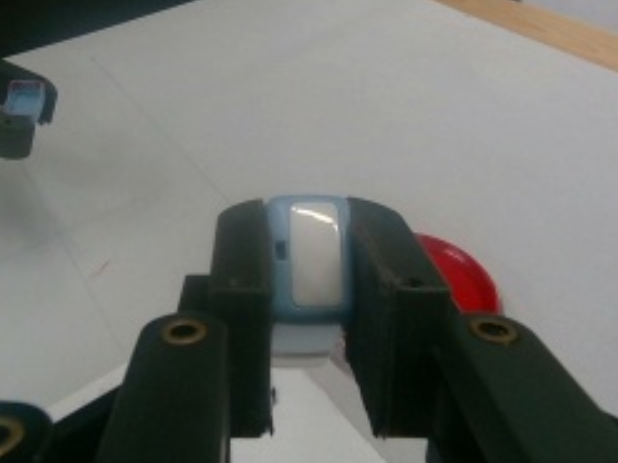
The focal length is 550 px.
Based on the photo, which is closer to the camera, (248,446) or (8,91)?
(248,446)

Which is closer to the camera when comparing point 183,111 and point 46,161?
point 46,161

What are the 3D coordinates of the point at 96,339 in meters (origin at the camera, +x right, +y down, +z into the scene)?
(-0.100, 0.050, 0.248)

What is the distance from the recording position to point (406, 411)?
8.0 centimetres

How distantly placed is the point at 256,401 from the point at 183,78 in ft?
1.25

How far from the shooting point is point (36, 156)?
347 mm

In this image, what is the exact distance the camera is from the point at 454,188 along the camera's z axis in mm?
321

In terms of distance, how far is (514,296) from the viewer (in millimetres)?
266

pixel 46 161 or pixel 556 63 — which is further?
pixel 556 63

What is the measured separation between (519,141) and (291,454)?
9.60 inches

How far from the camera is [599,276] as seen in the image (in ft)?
0.90

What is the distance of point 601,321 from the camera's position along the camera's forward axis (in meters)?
0.26

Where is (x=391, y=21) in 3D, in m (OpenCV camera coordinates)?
(0.071, -0.184, 0.479)

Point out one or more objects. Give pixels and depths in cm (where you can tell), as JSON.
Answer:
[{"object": "pale window", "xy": [311, 261]}, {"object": "dish", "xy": [461, 269], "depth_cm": 26.0}]

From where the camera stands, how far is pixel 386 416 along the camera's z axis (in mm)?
80

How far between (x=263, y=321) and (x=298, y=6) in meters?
0.48

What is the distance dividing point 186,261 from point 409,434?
0.22 metres

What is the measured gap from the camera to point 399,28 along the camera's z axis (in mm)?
469
